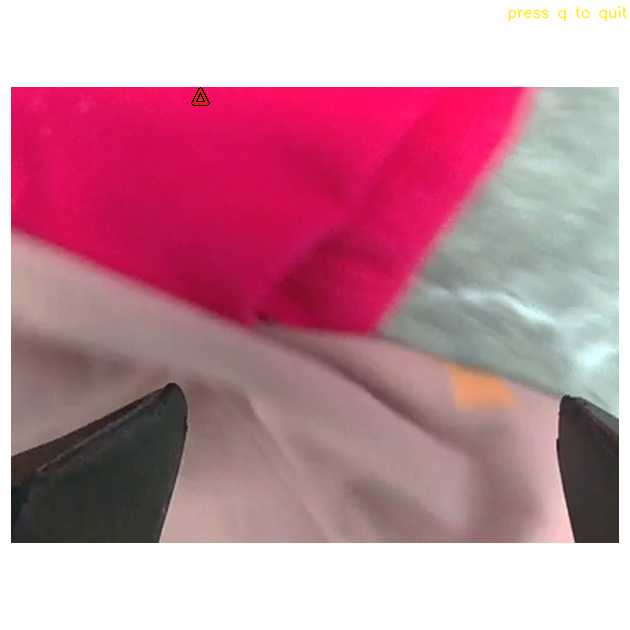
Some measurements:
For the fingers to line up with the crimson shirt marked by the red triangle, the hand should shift 38 mm left.
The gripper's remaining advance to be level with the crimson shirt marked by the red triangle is 48 mm.
